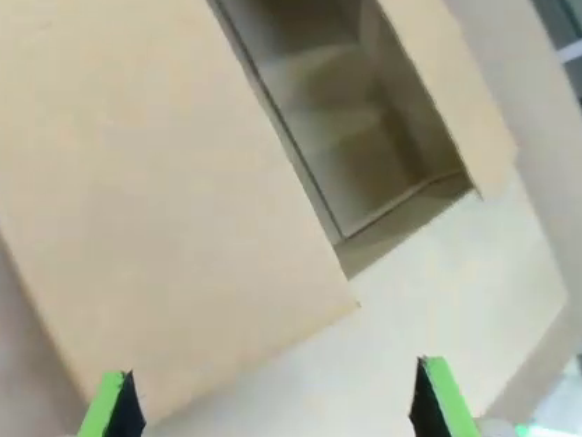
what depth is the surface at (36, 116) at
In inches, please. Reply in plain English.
The distance between the lens and the surface at (36, 116) is 7.7 in.
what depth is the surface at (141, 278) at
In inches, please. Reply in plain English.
The distance between the lens and the surface at (141, 278) is 8.0 in.
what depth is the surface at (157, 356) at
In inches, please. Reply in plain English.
The distance between the lens and the surface at (157, 356) is 7.9 in.
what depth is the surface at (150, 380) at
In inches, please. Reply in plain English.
The distance between the lens and the surface at (150, 380) is 7.9 in.
